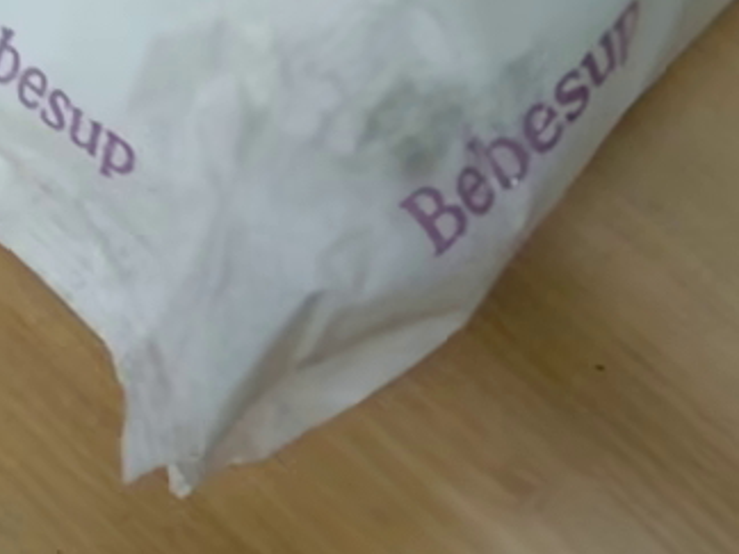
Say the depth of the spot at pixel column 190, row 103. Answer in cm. 13.0 centimeters.
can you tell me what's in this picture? it's a slightly blurry close-up of the wrinkled corner of a white package printed with "bebesup" in purple, resting on a brown wood-grain surface.
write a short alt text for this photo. a crumpled white package with purple bebesup lettering lying on a light brown wood-look surface.
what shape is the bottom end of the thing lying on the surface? it narrows down to a crumpled, uneven point.
